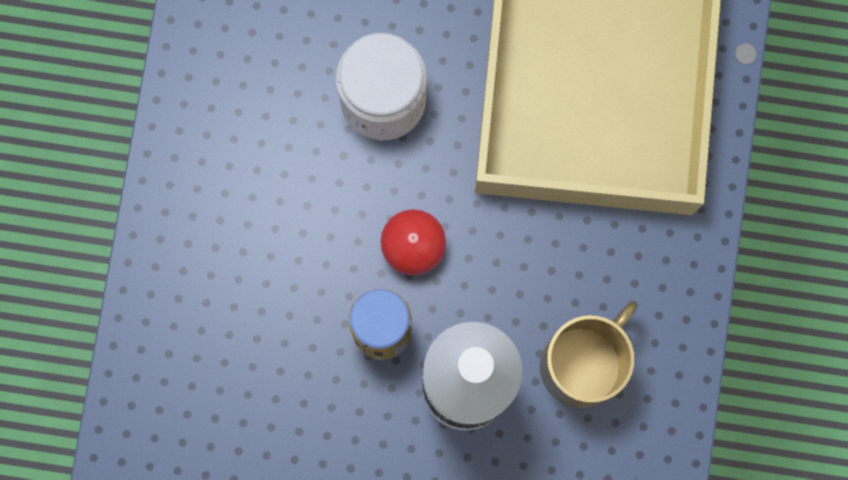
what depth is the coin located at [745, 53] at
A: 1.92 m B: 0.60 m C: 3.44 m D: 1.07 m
A
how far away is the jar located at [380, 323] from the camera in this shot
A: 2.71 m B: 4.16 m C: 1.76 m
C
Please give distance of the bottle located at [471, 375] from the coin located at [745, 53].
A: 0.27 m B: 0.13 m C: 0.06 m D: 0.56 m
D
